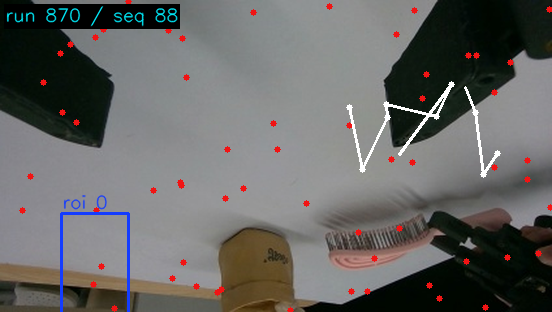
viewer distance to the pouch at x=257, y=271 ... 28 centimeters
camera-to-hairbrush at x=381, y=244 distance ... 31 centimeters
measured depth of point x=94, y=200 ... 23 centimeters
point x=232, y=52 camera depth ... 16 centimeters
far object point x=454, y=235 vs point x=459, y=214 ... point x=459, y=214
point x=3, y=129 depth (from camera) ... 17 centimeters
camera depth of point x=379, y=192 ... 31 centimeters
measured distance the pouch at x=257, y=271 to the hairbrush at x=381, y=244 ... 14 centimeters
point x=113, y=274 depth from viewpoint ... 34 centimeters
